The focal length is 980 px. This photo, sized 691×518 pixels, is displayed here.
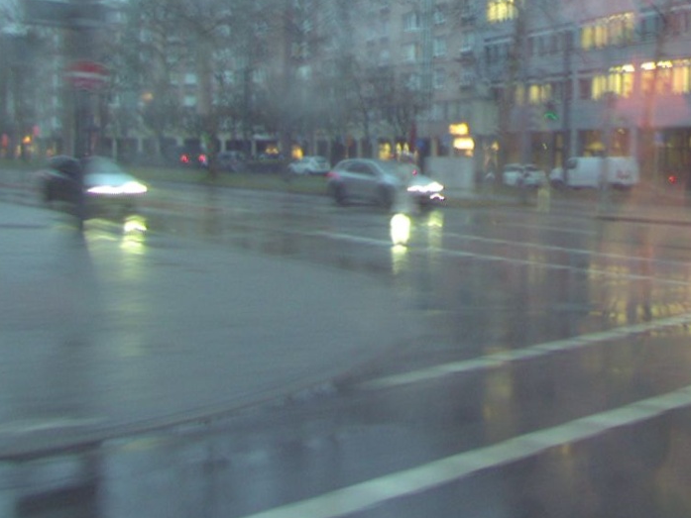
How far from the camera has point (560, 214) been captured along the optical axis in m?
26.7

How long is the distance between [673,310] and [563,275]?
287 cm

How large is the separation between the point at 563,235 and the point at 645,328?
1076cm

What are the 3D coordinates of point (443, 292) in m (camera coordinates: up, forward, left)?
(-0.38, 12.05, -1.19)

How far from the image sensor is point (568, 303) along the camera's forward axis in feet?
37.2

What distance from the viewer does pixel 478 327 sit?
9.65 metres

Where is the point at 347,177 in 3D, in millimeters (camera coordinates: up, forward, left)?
(2525, 31468, -49)

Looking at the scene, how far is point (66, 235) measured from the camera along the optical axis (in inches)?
704

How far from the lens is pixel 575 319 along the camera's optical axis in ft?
33.9

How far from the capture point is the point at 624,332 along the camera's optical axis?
9.46 metres

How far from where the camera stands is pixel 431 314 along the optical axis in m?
10.4

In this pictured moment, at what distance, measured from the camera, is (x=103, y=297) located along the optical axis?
34.8ft

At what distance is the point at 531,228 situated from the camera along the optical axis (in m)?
21.3

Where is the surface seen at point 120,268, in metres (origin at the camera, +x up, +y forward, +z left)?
(-0.11, 13.15, 3.01)

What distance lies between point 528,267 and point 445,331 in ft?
19.2
